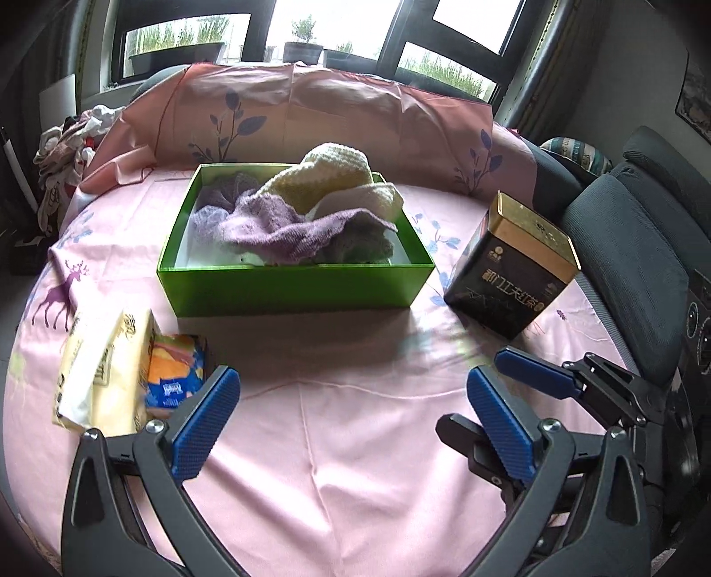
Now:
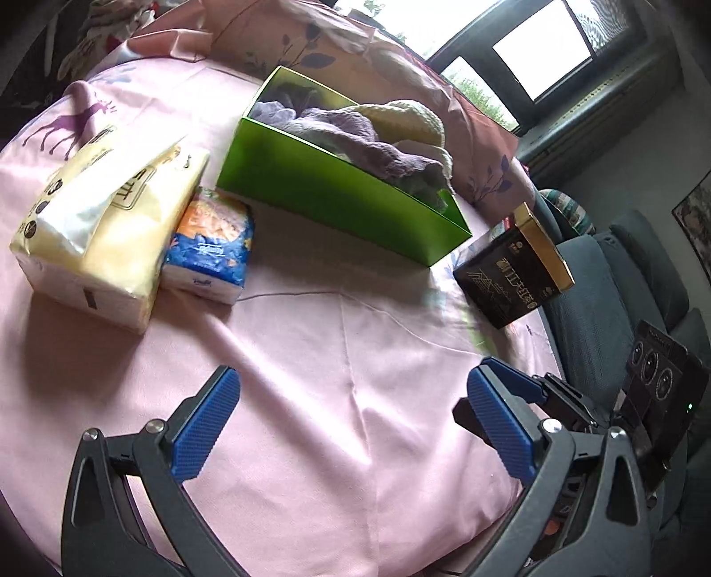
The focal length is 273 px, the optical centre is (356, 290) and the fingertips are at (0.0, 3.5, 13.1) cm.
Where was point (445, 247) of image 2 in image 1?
[417, 283]
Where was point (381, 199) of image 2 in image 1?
[316, 278]
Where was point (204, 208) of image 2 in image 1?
[162, 353]
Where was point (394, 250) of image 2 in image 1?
[364, 307]
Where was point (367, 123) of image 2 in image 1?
[277, 202]
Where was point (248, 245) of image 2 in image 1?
[199, 374]
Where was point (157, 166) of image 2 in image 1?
[114, 342]
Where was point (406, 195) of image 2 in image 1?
[335, 266]
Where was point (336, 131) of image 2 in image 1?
[241, 235]
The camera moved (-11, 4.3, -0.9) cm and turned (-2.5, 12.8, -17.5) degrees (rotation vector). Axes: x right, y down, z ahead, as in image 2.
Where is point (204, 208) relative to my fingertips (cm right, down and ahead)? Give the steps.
In image 1: (162, 353)
Lens distortion: too large to triangulate
Depth by eye: about 15.3 cm
Right of the camera: about -10.0 cm
Down from the camera: about -5.4 cm
From the fingertips = (right, down, depth) - fingertips = (-10.0, -5.4, 15.3) - (0.0, 3.5, 13.1) = (-10.0, -8.9, 2.2) cm
Would the fingertips close on that exact spot? no
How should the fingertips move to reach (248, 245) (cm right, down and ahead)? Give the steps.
In image 1: (199, 374)
Lens distortion: too large to triangulate
Depth by eye: about 16.6 cm
Right of the camera: about -7.0 cm
Down from the camera: about -3.0 cm
From the fingertips = (right, down, depth) - fingertips = (-7.0, -3.0, 16.6) - (0.0, 3.5, 13.1) = (-7.0, -6.5, 3.5) cm
Would the fingertips close on that exact spot? no
